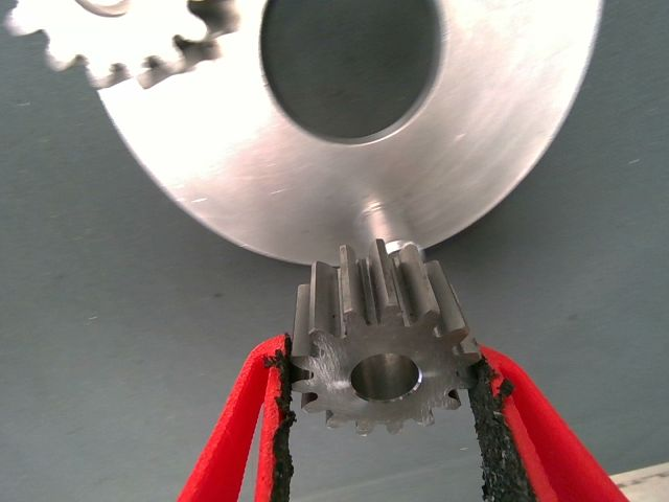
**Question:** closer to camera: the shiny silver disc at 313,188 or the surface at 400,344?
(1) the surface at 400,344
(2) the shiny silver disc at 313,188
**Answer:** (1) the surface at 400,344

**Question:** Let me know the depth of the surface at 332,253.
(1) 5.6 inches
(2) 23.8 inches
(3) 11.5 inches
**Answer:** (1) 5.6 inches

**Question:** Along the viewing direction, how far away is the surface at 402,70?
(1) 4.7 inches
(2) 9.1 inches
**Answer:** (1) 4.7 inches

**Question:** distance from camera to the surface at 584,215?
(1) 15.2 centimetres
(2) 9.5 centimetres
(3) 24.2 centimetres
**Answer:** (1) 15.2 centimetres

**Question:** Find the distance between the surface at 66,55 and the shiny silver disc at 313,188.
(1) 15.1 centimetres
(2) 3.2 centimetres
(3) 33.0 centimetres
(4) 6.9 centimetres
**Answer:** (4) 6.9 centimetres

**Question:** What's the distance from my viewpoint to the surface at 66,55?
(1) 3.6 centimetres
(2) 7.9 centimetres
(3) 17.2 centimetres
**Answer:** (2) 7.9 centimetres

